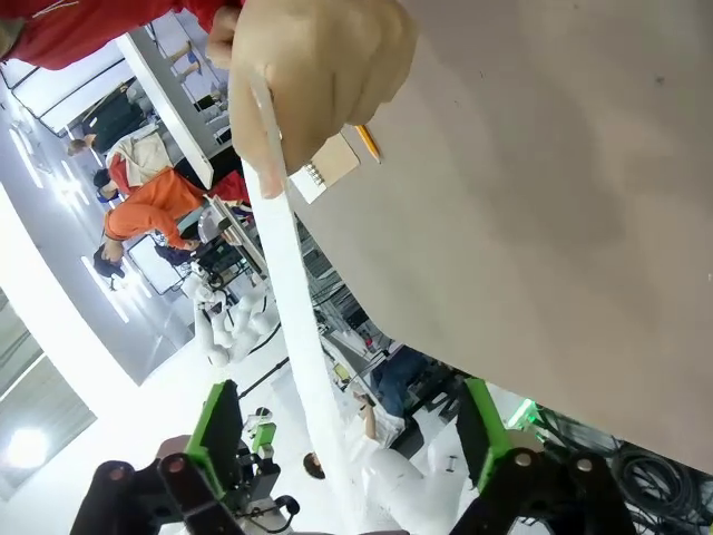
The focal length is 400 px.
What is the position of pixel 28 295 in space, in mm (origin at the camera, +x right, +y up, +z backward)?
(-3363, -177, -3166)

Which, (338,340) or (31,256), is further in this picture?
(31,256)

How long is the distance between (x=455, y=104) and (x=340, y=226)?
40.7 cm

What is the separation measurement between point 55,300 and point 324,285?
9.582 feet

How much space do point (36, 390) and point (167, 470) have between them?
197.26 inches

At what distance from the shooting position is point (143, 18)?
40.1cm

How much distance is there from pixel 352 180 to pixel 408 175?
0.128m

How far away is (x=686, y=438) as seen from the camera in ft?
0.813

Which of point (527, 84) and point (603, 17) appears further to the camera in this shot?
point (527, 84)

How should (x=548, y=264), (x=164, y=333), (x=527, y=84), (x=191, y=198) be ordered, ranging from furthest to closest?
(x=164, y=333)
(x=191, y=198)
(x=548, y=264)
(x=527, y=84)

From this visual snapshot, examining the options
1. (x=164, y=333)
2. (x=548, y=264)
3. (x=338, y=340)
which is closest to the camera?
(x=548, y=264)

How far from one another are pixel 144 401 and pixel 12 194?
2655mm

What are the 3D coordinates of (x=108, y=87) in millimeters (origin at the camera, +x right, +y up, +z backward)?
(-3420, 2634, -4394)

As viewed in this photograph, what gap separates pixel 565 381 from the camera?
0.381m

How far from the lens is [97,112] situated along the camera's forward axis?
3.965 metres

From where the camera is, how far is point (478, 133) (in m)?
0.267

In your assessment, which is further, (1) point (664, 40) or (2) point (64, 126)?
(2) point (64, 126)

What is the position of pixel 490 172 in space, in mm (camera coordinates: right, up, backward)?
(101, 80, -286)

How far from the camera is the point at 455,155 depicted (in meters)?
0.306

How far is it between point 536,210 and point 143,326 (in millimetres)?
5121

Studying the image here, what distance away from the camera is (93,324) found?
3524 mm

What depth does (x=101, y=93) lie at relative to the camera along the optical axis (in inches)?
171.97

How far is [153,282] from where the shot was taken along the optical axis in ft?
17.279
